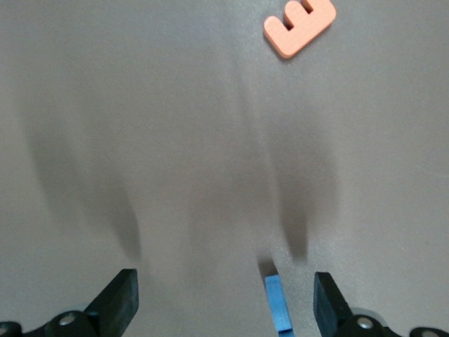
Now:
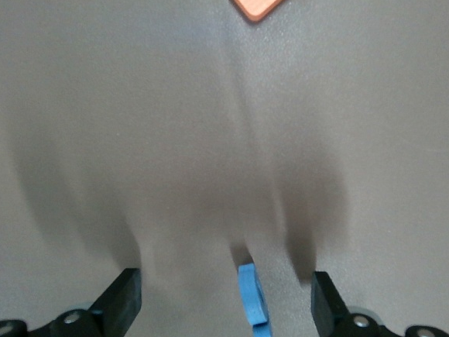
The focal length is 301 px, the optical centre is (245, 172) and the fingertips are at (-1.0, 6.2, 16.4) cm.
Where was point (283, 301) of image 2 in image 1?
[304, 310]
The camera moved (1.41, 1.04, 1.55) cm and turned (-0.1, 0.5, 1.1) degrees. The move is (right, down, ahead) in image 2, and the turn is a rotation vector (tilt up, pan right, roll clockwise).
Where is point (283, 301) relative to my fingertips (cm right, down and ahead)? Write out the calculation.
In image 1: (304, 310)
Lens distortion: small
With the camera's turn undone = (304, 310) rotated by (0.1, -0.5, -1.1) degrees = (304, 308)
Parallax in x = 304 - 283 = 21 px
Pixels from centre = 304 - 245 = 59 px
Depth = (focal length * move right - pixels from centre * move ahead) / parallax = (301 * 1.41 - 59 * 1.55) / 21 = (424.41 - 91.45) / 21 = 332.96 / 21 = 15.9 cm
Right of the camera = (x - centre x) * depth / focal length = (283 - 245) * 15.9 / 301 = 2.0 cm
Down from the camera = (y - centre y) * depth / focal length = (301 - 172) * 15.9 / 301 = 6.8 cm
Offset = (right, down, depth) - fingertips = (2.0, 6.8, 15.9) - (-1.0, 6.2, 16.4) = (3.0, 0.6, -0.5) cm
Would the fingertips close on that exact spot? maybe
